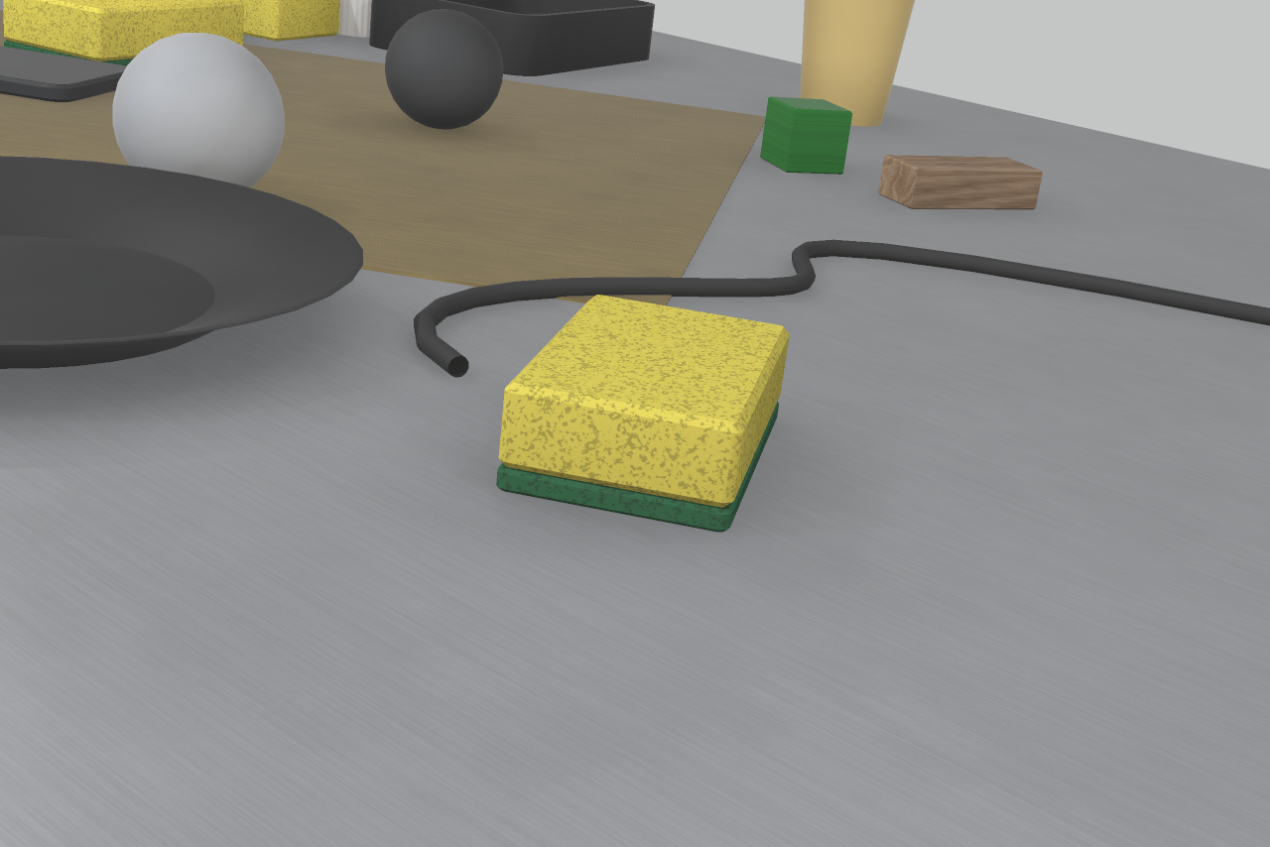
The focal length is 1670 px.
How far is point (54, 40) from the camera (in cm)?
85.5
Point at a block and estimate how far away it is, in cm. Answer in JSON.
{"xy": [806, 135], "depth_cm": 80.9}
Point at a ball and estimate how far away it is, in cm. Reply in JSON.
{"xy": [444, 68], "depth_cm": 77.7}
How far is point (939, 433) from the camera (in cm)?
47.9
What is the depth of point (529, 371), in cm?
40.5
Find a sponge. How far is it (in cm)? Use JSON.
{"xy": [645, 413], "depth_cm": 39.0}
